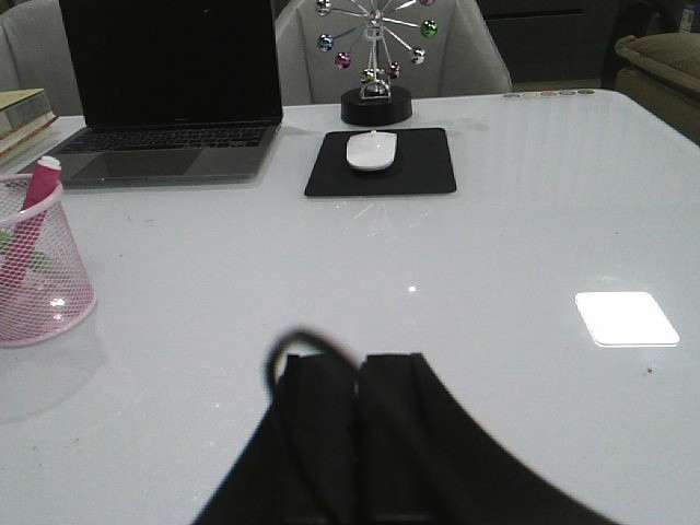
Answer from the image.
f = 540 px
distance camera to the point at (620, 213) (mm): 507
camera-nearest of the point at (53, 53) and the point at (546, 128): point at (546, 128)
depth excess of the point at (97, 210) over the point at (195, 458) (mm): 283
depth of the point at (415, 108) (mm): 827
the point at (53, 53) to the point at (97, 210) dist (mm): 752
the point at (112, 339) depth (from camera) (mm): 396
